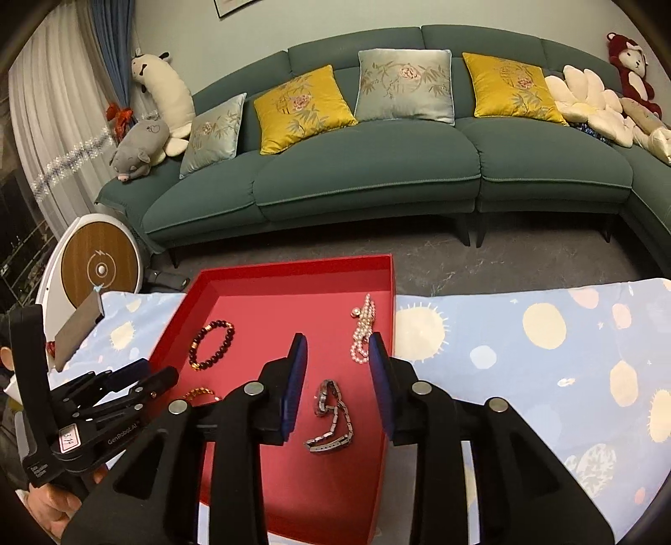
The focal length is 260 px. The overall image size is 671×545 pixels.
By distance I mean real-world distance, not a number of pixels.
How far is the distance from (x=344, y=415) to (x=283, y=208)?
707 mm

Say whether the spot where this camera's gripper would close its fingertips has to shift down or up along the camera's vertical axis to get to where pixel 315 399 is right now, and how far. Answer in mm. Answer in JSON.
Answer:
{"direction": "down", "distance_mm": 70}

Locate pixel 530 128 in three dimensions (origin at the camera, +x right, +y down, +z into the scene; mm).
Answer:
(653, -480, 580)

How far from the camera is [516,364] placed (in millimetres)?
170

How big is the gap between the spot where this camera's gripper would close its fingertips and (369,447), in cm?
10.2

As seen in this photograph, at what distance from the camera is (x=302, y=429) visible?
182mm

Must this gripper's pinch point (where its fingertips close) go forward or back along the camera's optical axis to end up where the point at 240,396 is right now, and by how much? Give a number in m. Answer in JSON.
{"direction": "back", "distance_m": 0.056}

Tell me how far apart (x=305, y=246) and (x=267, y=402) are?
102.5 cm

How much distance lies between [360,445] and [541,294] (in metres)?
0.23

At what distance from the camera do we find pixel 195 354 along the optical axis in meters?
0.26

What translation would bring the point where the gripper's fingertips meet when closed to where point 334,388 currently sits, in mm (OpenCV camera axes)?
(-2, 59, 66)

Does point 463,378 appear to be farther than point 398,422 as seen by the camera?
Yes

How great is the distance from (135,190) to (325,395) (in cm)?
137.0

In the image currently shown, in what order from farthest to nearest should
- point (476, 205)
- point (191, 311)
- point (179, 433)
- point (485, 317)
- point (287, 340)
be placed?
point (476, 205)
point (191, 311)
point (287, 340)
point (485, 317)
point (179, 433)

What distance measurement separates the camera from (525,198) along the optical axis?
58.6 cm

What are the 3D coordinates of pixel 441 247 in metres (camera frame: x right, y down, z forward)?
(0.380, -0.089, 0.870)

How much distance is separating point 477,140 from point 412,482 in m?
0.82

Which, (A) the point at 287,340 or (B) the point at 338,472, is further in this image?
(A) the point at 287,340

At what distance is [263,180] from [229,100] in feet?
2.41

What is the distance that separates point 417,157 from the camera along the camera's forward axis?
2.085 feet

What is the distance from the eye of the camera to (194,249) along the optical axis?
53.39 inches

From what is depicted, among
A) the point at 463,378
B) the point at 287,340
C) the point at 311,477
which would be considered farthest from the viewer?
the point at 287,340

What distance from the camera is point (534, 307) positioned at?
7.91 inches

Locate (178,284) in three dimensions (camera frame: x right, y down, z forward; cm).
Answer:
(-76.3, 6.3, 109.2)

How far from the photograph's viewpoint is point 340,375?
0.21 metres

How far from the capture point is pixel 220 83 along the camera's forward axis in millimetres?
1141

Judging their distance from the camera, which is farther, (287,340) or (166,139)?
(166,139)
